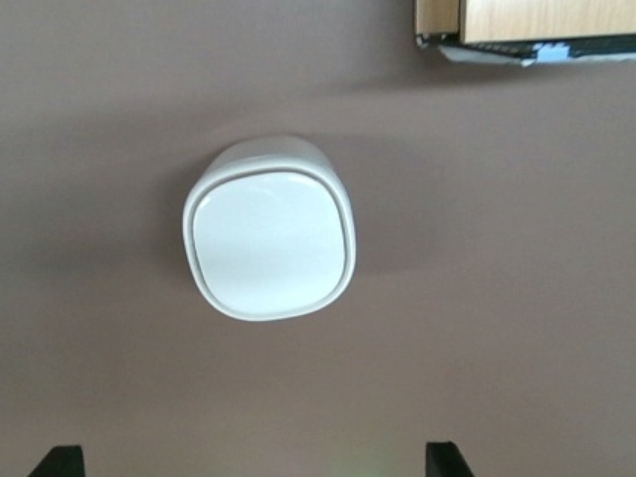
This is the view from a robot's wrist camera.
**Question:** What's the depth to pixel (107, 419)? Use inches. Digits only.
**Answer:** 26

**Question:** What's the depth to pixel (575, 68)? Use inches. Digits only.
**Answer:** 22

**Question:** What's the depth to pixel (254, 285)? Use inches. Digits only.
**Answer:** 18

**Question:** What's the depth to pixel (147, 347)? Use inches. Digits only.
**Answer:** 25

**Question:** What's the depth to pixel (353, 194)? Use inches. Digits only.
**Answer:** 23

